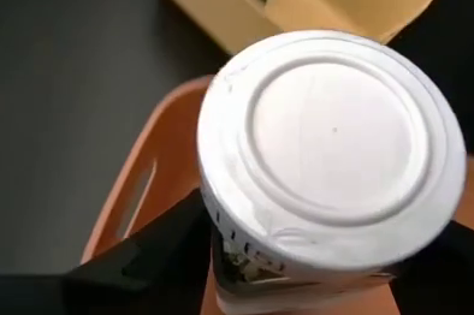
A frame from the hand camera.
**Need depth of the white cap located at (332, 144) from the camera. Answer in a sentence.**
The distance between the lens and the white cap located at (332, 144) is 6.7 centimeters.

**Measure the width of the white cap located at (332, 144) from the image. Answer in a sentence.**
The white cap located at (332, 144) is approximately 4.7 centimeters in width.

